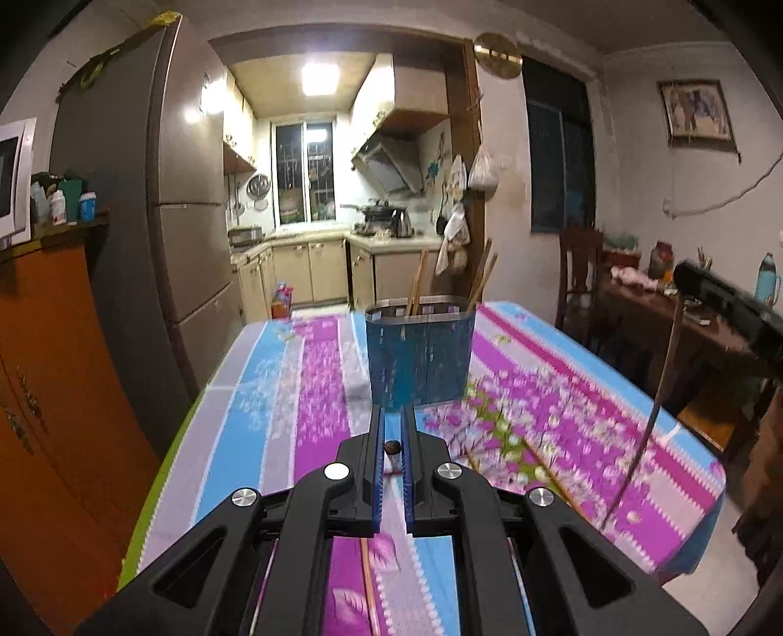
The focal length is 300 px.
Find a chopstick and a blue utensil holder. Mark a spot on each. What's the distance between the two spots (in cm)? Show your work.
Chopstick: pixel (414, 299), depth: about 42.2 cm
Blue utensil holder: pixel (420, 356), depth: about 39.1 cm
Difference across the image: about 7.8 cm
Depth difference = 42.2 - 39.1 = 3.1 cm
Distance = sqrt(difference across the image^2 + depth difference^2) = sqrt(7.8^2 + 3.1^2) = 8.4 cm
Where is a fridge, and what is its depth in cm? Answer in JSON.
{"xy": [177, 297], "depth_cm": 71.8}
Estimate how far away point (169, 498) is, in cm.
24.7
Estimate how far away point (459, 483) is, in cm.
7.2
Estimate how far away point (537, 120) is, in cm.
144.0
